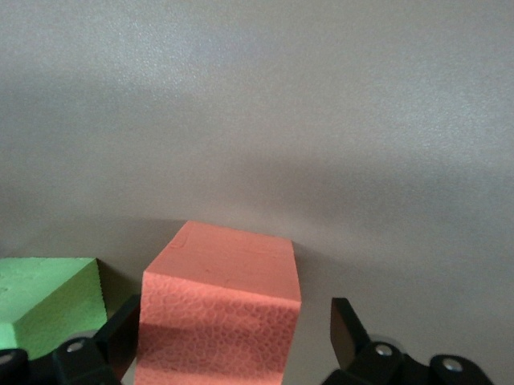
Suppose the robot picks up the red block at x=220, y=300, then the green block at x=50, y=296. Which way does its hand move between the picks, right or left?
Left.
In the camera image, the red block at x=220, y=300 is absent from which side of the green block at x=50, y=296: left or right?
Left.
